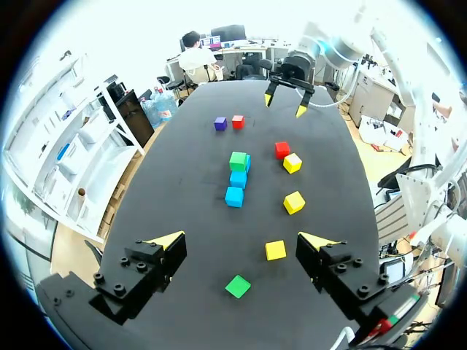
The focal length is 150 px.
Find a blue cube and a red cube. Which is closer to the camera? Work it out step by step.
Blue cube: pixel (234, 196), depth ≈ 30.4 cm
Red cube: pixel (282, 151), depth ≈ 35.7 cm
Compare the depths: 30.4 < 35.7
Closer: blue cube
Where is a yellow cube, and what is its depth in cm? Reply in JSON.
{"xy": [294, 202], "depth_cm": 28.0}
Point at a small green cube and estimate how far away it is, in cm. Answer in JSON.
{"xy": [238, 284], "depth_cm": 21.0}
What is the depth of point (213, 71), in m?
1.69
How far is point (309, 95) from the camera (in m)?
0.35
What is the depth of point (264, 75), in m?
1.87
